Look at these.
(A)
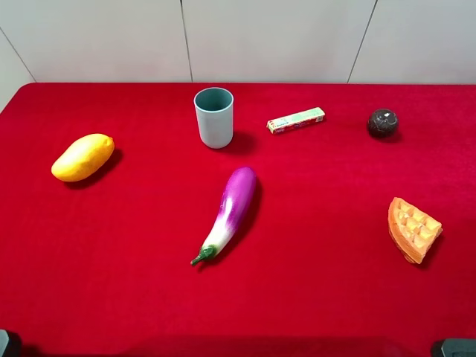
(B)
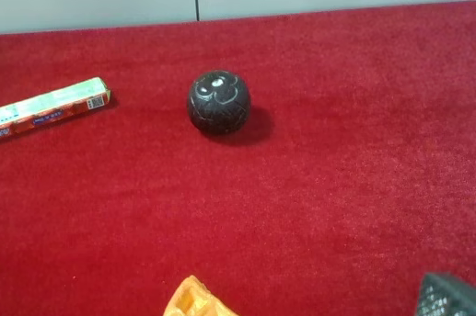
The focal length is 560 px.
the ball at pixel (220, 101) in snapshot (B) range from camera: 495 mm.
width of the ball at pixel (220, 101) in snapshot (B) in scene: 58 mm.
